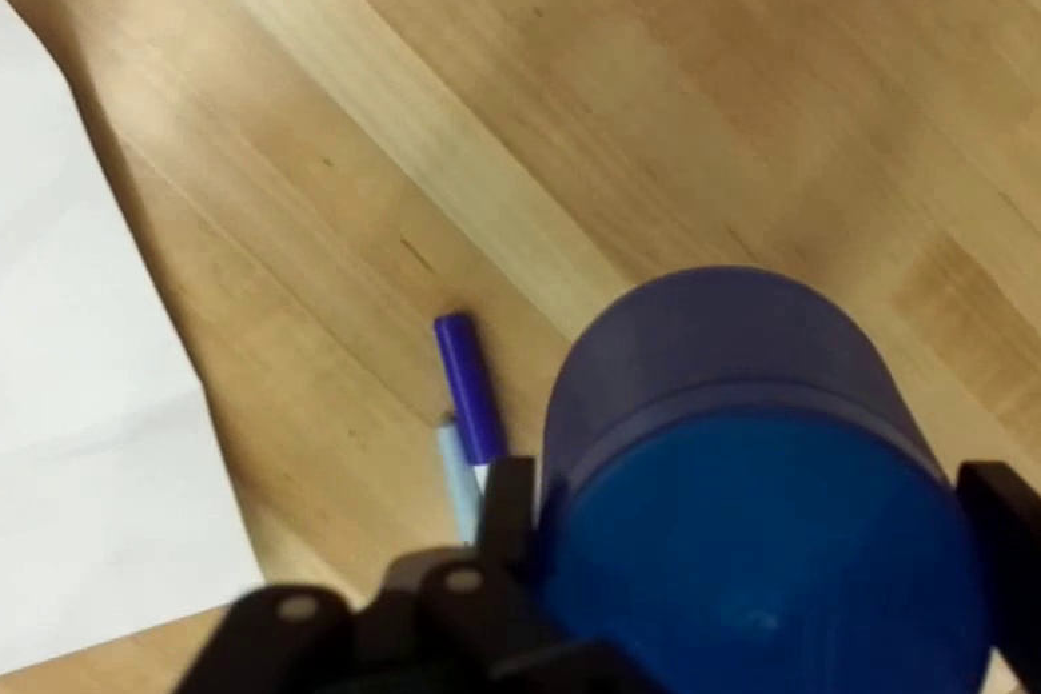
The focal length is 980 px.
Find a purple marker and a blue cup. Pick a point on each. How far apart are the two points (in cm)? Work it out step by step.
Purple marker: at (455, 332), depth ≈ 29.1 cm
Blue cup: at (758, 543), depth ≈ 13.1 cm
Offset in the image plane ≈ 7.1 cm
Depth offset = 29.1 - 13.1 = 16.0 cm
Total distance = sqrt(offset in the image plane^2 + depth offset^2) = sqrt(7.1^2 + 16.0^2) = 17.5 cm
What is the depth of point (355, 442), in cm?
30.6
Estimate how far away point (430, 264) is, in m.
0.296
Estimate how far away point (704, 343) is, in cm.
16.0
